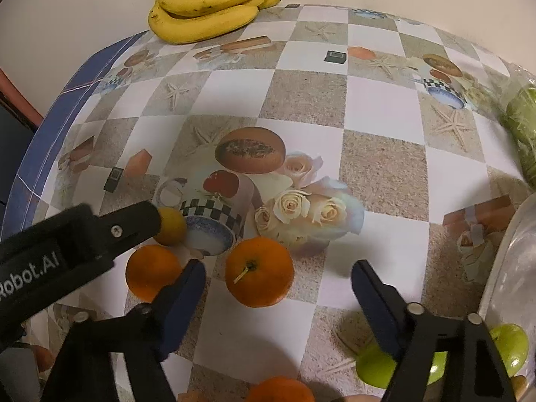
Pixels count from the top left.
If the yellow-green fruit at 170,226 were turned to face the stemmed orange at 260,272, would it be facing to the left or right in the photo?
right
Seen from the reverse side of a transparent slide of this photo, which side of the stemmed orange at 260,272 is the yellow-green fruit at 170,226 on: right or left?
right
